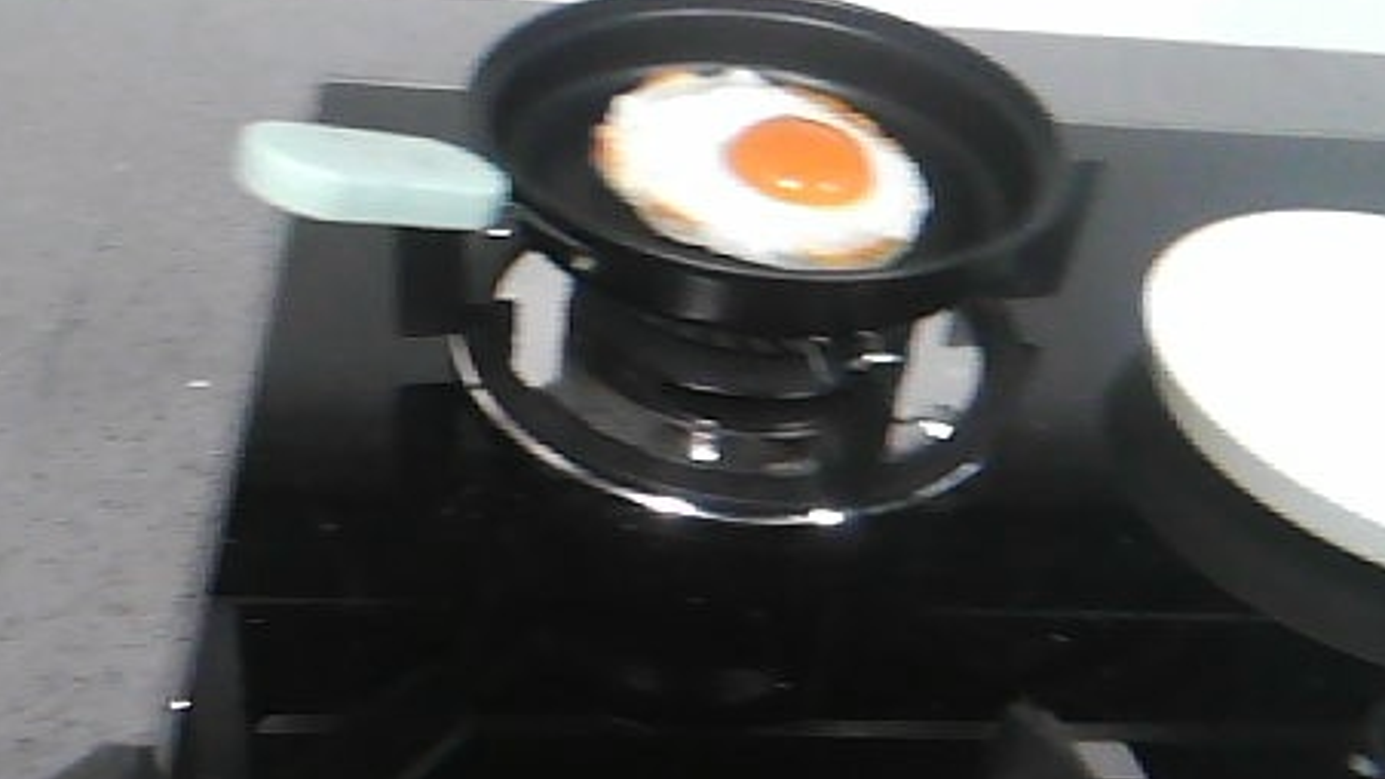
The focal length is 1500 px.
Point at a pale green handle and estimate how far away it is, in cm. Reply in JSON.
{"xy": [344, 176], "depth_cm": 31.9}
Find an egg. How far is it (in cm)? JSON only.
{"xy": [739, 164], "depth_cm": 41.6}
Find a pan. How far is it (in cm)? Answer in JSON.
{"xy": [985, 145], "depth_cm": 43.4}
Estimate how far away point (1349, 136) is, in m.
0.64
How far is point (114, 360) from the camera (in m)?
0.45
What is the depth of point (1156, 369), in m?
0.46
